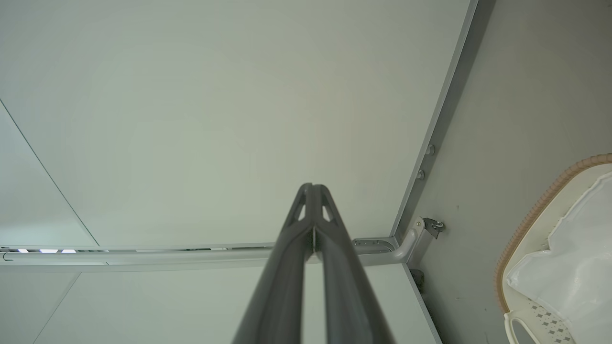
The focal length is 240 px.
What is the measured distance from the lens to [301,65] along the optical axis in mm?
545

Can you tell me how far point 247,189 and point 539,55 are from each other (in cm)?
73.7

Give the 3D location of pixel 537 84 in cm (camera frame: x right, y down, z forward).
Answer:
(41.9, -15.6, 40.1)

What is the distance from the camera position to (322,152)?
26.51 inches

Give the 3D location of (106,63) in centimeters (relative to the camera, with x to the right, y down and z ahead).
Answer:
(-45.7, -24.6, 51.3)

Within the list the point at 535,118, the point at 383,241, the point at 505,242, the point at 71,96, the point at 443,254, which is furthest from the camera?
the point at 383,241

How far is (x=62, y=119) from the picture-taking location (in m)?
0.562

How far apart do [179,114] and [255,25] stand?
0.947 ft

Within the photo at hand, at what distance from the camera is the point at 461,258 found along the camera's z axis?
607 millimetres

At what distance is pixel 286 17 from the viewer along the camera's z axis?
49.1cm

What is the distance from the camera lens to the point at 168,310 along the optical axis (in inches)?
24.61

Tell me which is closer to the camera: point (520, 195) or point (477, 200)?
point (520, 195)

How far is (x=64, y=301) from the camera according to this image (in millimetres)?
625

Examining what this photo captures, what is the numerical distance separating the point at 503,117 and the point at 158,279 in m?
0.998

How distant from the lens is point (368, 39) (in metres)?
0.515

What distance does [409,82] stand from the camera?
0.570 metres

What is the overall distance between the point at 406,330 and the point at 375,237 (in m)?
0.330

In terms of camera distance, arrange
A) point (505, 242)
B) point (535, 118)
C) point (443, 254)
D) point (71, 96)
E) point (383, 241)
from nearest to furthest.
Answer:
point (535, 118) < point (505, 242) < point (71, 96) < point (443, 254) < point (383, 241)

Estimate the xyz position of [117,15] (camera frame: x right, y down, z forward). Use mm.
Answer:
(-397, -329, 467)

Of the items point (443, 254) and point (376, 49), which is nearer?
point (376, 49)

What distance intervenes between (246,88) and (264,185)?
29.3 cm

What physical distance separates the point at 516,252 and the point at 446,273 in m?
0.397
